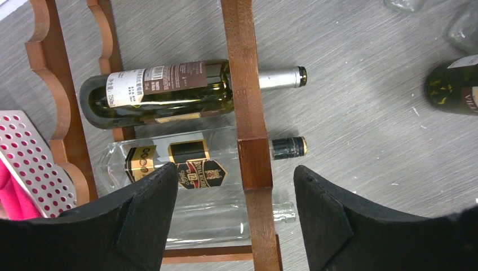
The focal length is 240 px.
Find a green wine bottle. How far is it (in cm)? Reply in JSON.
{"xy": [452, 80], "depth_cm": 29.4}
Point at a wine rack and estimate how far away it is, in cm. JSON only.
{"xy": [45, 44], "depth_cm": 23.7}
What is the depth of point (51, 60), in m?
0.24
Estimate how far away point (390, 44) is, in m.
0.34
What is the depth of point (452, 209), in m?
0.38
